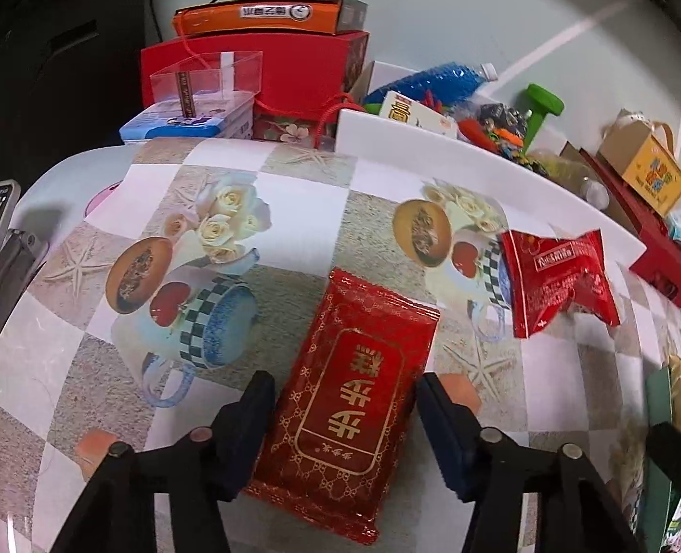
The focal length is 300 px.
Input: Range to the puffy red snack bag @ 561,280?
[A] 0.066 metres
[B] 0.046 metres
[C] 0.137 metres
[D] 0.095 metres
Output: C
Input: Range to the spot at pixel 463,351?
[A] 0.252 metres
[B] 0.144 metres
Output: B
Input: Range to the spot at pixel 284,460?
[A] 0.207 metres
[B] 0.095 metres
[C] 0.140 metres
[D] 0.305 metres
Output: B
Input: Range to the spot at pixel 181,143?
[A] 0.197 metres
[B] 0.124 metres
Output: A
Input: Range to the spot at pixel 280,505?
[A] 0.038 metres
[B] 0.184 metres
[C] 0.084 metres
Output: C
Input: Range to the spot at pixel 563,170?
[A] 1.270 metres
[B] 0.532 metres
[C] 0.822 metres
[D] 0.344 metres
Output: D
